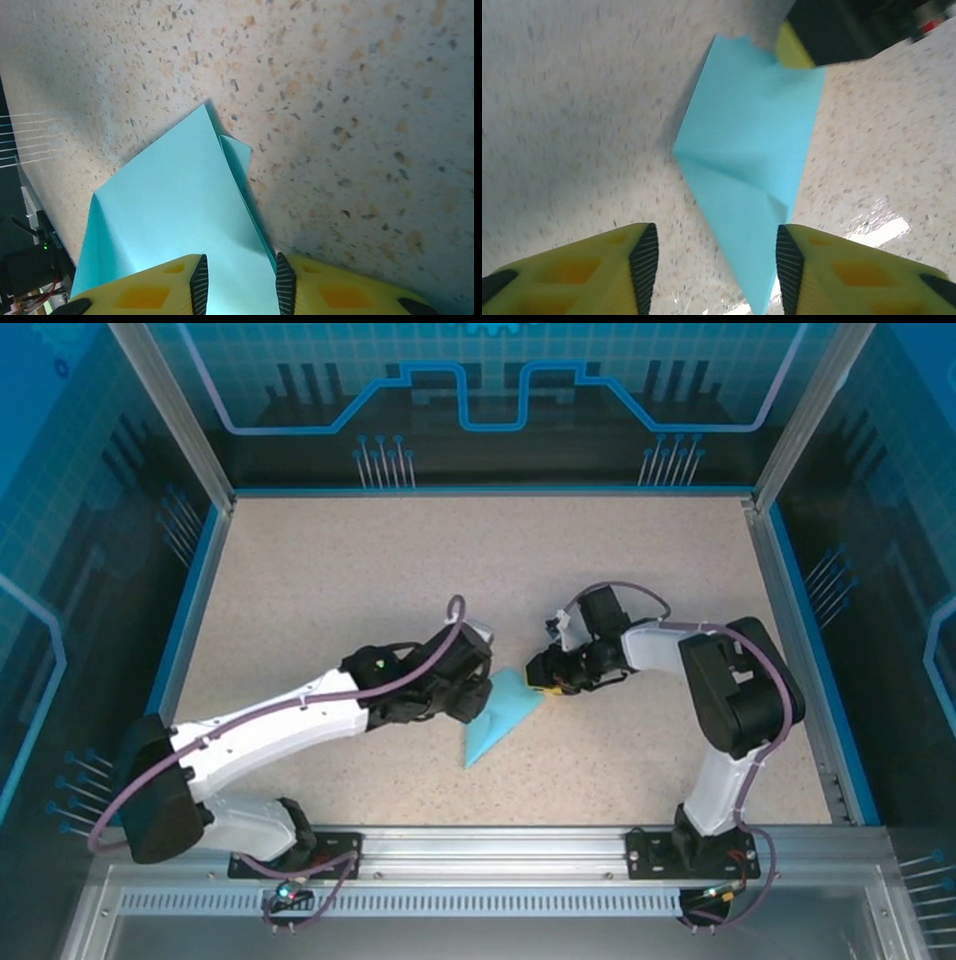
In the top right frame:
<question>Which side would I find the paper at (754, 148) on relative to my fingers, left or right?</question>
<answer>Right.</answer>
<question>Tool tip moves 6 centimetres along its heading. Still short of the paper at (754, 148) afterwards? Write 1 for yes and 0 for no.</question>
<answer>1</answer>
